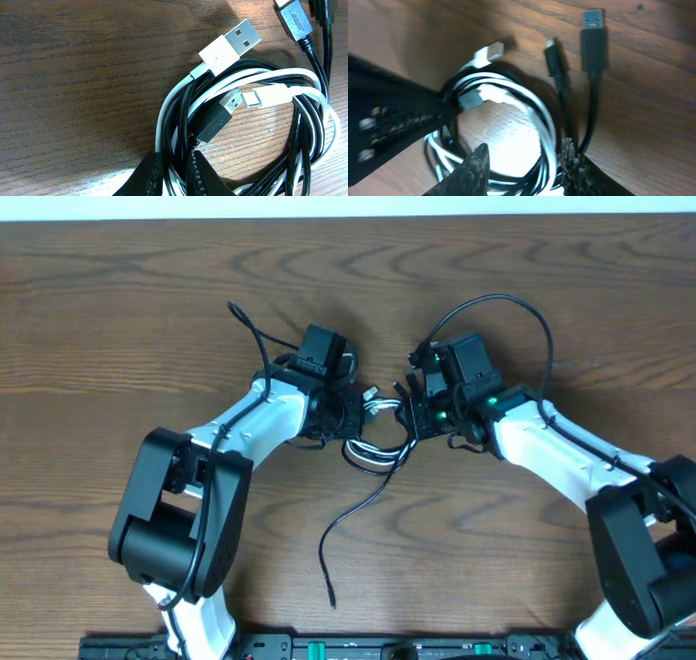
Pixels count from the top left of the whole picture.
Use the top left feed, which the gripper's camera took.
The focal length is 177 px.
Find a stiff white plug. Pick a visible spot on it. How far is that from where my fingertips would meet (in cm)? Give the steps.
Where the fingertips would meet: pixel (173, 160), depth ≈ 9.5 cm
Stiff white plug: pixel (231, 46), depth ≈ 7.9 cm
Forward = object depth - fingertip depth = 7.9 - 9.5 = -1.6 cm
Right of the fingertips ≈ 2.6 cm
Down from the fingertips ≈ -5.7 cm
Total distance = sqrt(forward^2 + right^2 + down^2) = sqrt((-1.6)^2 + 2.6^2 + (-5.7)^2) = 6.5 cm
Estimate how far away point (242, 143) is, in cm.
11.7
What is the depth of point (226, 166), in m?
0.12
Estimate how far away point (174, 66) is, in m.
0.09
